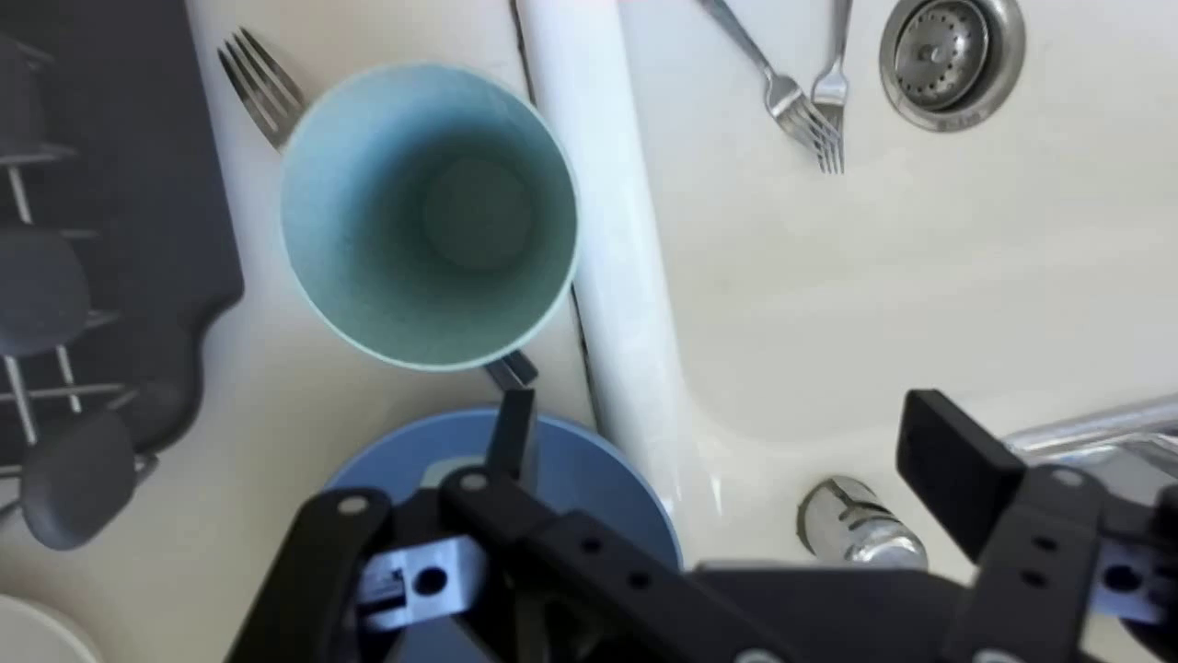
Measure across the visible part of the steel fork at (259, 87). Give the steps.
Physical span ≈ 2.3 cm
Edges: (242, 101), (284, 69)
Span in pixels = sqrt((284 - 242)^2 + (101 - 69)^2) = 53 px
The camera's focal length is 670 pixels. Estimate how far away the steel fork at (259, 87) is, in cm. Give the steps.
Distance from the camera = focal length * physical span / span in pixels = 670 * 2.3 / 53 = 29.1 cm
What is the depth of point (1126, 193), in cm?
52.7
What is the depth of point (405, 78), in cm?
19.6
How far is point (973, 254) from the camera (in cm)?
52.6
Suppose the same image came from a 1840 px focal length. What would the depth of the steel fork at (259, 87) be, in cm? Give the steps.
Distance from the camera = focal length * physical span / span in pixels = 1840 * 2.3 / 53 = 79.8 cm
